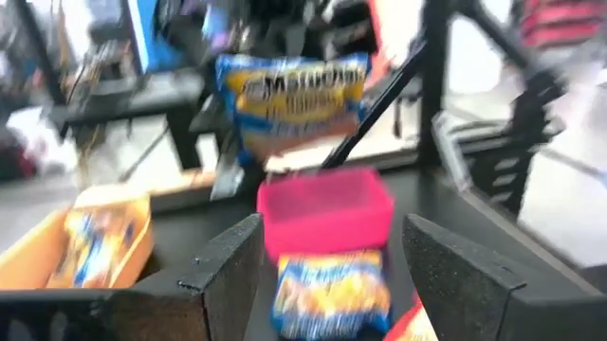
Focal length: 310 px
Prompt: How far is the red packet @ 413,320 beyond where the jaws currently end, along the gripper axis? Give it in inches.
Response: 4.8 in

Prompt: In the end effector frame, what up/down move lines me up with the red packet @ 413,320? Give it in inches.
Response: down by 6.7 in

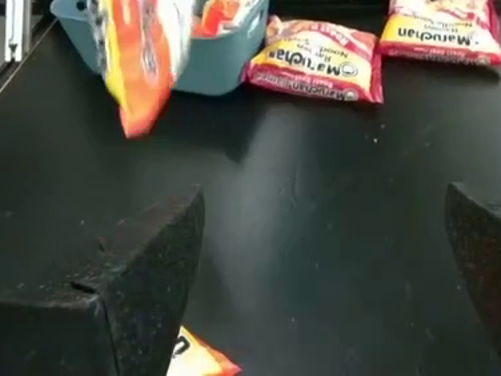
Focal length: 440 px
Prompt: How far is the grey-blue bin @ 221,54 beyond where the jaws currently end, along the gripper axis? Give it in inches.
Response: 11.9 in

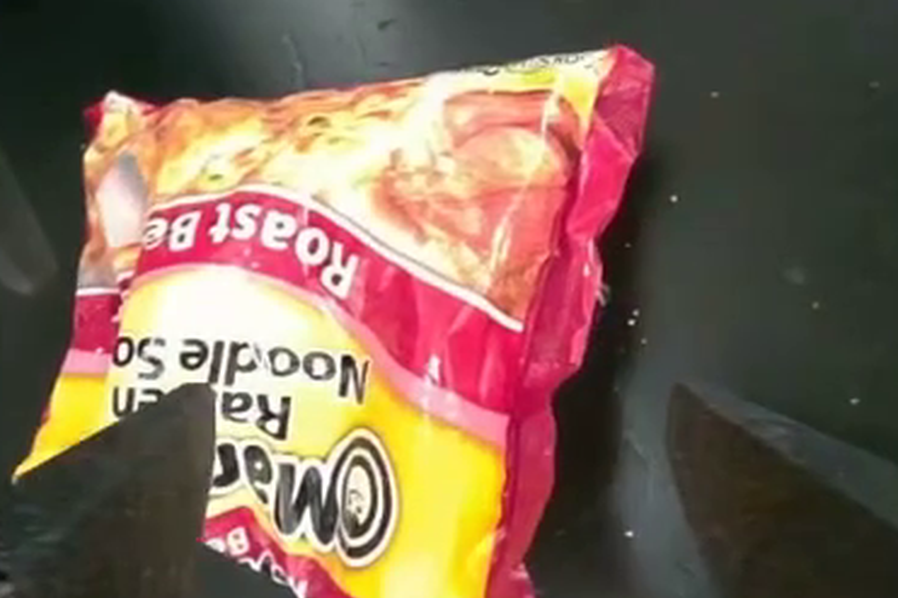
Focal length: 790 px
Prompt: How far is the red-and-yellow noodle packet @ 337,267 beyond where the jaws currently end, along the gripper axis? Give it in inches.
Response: 1.5 in

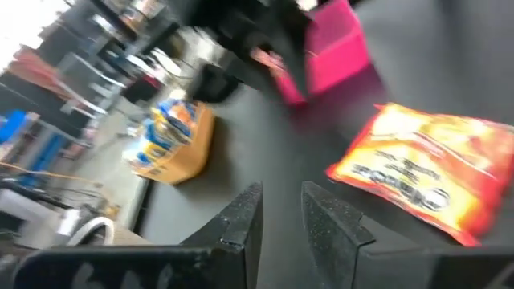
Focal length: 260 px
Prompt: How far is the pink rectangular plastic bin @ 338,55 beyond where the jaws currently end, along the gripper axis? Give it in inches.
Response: 12.1 in

